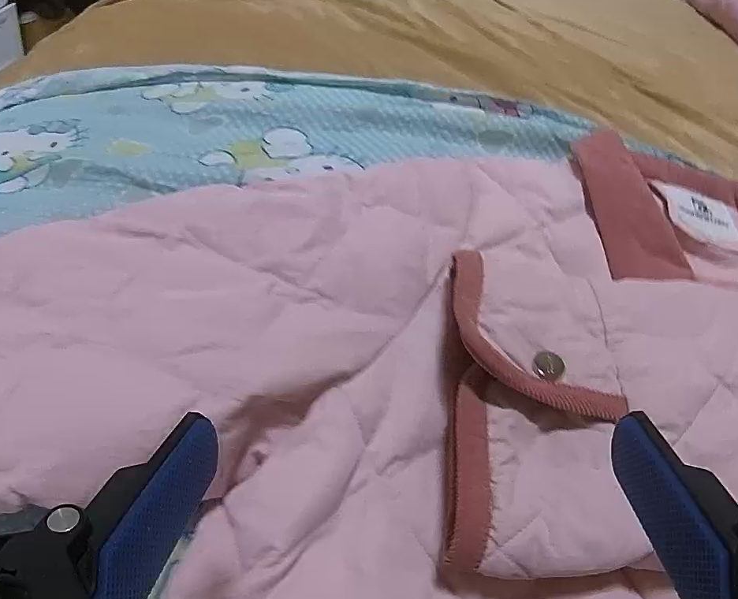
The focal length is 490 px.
Checking the point at x=105, y=505 against the point at x=502, y=277, the farther from the camera turns out to be the point at x=502, y=277.
The distance from the camera to the point at x=406, y=481 is 180 mm.
In the comparison between the point at x=384, y=568 and the point at x=518, y=23, the closer to the camera is the point at x=384, y=568.
distance from the point at x=460, y=364 to the point at x=406, y=481 is roughly 60 mm
The distance from the camera to the point at x=460, y=364 is 213 mm.
